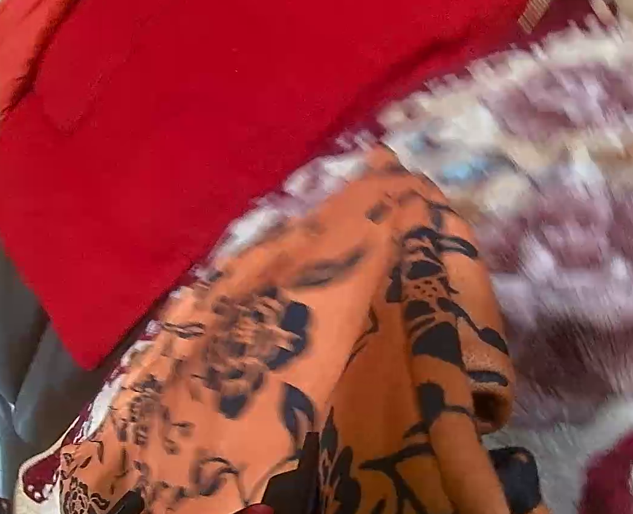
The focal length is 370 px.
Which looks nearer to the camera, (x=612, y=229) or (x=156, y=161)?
(x=612, y=229)

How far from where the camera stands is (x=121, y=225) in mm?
439

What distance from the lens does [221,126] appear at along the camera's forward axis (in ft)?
1.343

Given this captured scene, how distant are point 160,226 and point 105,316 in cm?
15.8

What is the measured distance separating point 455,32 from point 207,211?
35.4 centimetres

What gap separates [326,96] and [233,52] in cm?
13.0

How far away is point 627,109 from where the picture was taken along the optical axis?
16.4 cm

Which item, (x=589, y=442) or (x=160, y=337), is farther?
(x=160, y=337)

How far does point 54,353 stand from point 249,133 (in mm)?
463

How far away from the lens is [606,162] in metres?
0.157

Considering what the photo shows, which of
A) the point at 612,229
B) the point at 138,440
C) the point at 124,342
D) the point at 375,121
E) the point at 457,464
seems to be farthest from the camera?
the point at 124,342

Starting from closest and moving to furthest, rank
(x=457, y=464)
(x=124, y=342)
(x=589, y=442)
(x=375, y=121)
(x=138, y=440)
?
(x=457, y=464), (x=589, y=442), (x=138, y=440), (x=375, y=121), (x=124, y=342)

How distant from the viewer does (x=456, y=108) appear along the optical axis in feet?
0.919

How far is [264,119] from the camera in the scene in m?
0.403

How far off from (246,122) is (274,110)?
0.111 ft

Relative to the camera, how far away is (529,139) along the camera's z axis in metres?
0.205

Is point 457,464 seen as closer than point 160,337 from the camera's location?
Yes

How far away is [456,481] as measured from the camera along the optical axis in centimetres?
5.3

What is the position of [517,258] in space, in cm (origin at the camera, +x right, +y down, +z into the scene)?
(9.8, -0.3, 16.5)

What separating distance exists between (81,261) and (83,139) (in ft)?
0.562

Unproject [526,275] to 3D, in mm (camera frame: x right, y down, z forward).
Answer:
(98, 5, 156)

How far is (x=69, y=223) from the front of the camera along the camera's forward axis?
445 mm

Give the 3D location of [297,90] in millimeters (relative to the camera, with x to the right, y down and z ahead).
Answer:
(-24, -190, 392)
